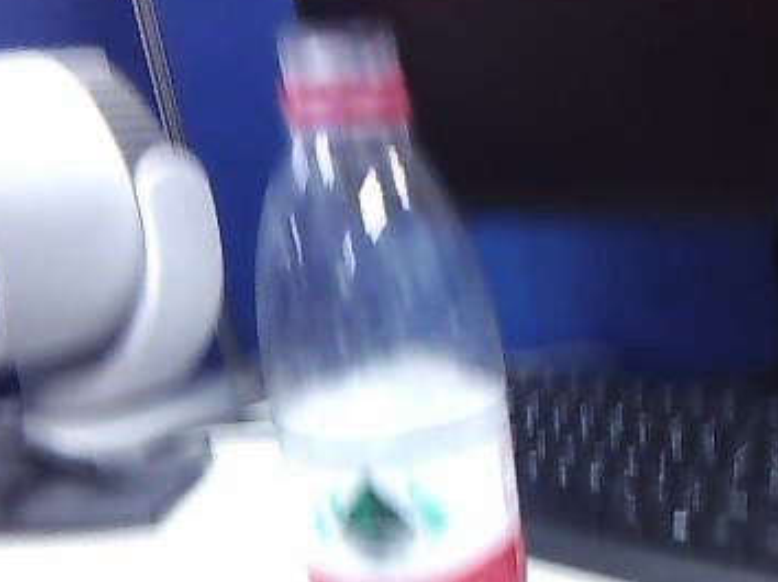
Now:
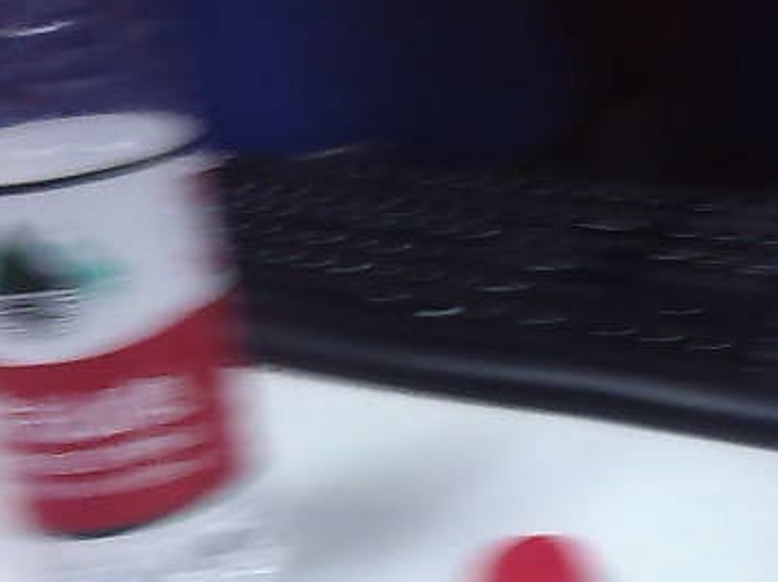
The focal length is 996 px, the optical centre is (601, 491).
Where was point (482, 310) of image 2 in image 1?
[722, 518]
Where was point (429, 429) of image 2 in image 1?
out of view
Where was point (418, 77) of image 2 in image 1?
[651, 285]
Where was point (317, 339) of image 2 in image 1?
[566, 535]
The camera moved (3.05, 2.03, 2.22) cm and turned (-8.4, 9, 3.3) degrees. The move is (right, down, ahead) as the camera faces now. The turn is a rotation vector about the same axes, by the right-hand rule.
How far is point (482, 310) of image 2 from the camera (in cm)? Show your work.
In image 1: (722, 518)
Lens distortion: small
Without the rotation = (722, 518) rotated by (8.4, -9, -3.3) degrees = (562, 369)
Parallax in x = 562 - 482 = 80 px
Pixels from centre = 562 - 601 = -39 px
Depth = (focal length × move right - pixels from centre × move ahead) / parallax = (996 × 3.05 - (-39) × 2.22) / 80 = (3037.8 - (-86.58)) / 80 = 3124.38 / 80 = 39.1 cm
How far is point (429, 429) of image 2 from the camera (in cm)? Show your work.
In image 1: out of view, so can't triangulate
Depth by eye ≈ 36.6 cm
